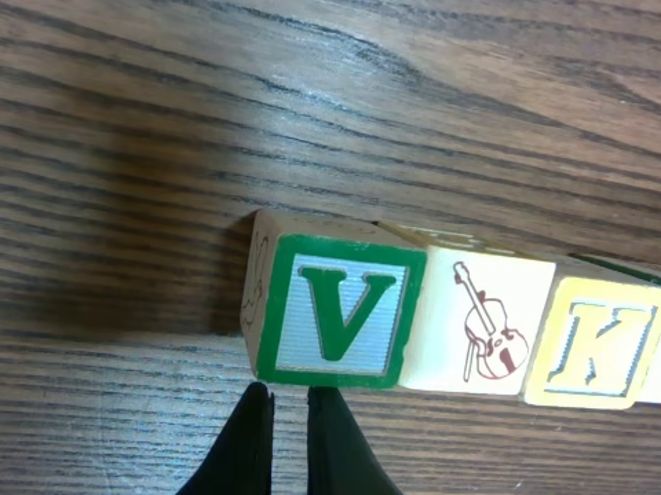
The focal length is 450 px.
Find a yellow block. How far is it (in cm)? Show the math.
Position in the image: (605, 318)
Endpoints: (578, 406), (616, 283)
Size in the image = √((616 - 578)² + (406 - 283)²) = 129 px
True size ≈ 2.9 cm
Distance = focal length × true size / size in the image = 450 × 2.9 / 129 = 10.1 cm
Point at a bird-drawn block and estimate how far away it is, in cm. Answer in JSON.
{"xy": [335, 272], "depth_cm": 8.2}
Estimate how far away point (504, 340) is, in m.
0.092
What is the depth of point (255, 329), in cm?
8.8
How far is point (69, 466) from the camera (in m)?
0.114
